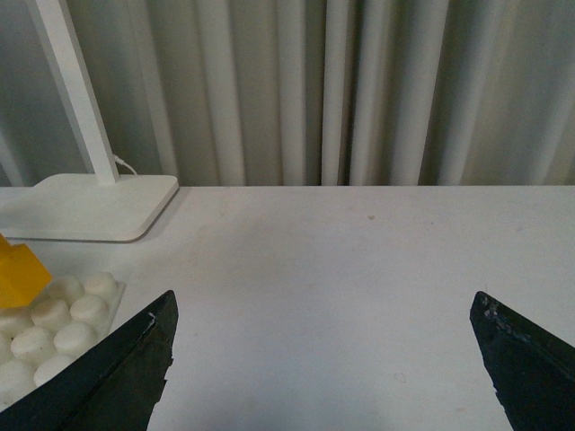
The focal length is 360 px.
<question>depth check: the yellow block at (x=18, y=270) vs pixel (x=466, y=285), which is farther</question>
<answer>pixel (x=466, y=285)</answer>
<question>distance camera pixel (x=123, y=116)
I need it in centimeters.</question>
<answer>56.9 centimeters</answer>
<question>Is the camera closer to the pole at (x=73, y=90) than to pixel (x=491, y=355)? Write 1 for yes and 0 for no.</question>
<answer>0</answer>
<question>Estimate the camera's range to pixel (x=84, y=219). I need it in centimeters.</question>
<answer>45.1 centimeters</answer>
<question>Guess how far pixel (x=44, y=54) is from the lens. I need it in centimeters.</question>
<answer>52.0 centimeters</answer>
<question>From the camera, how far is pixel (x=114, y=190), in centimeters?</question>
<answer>52.0 centimeters</answer>
